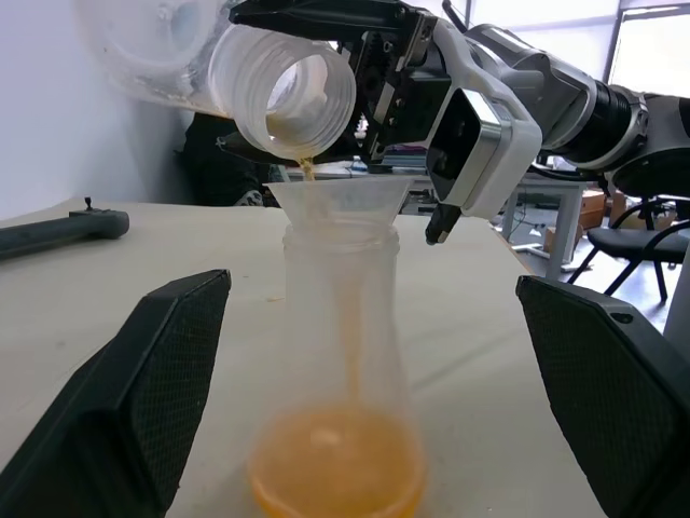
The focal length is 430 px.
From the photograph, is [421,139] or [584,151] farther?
[584,151]

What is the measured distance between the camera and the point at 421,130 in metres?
0.206

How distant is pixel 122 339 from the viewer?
0.220 feet

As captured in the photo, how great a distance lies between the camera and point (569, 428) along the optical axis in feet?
0.265

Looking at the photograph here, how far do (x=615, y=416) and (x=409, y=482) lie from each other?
153mm

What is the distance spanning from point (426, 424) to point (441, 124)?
160mm

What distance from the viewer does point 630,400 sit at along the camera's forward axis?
0.065 meters

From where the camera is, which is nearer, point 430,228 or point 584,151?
point 430,228

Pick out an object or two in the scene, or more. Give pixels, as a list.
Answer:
- clear funnel (339, 200)

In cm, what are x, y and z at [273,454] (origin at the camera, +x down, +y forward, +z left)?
(9.7, 21.3, 3.6)

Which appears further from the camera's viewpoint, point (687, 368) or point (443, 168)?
point (443, 168)

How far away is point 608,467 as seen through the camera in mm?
70

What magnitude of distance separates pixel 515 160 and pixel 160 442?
5.97 inches

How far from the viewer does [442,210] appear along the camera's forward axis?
20.1 centimetres

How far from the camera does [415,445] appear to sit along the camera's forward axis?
22.1 centimetres

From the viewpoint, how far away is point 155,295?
0.080 m

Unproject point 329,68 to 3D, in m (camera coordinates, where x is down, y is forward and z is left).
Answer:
(-0.082, 0.180, 0.007)

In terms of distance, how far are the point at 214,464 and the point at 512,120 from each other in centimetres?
20.5
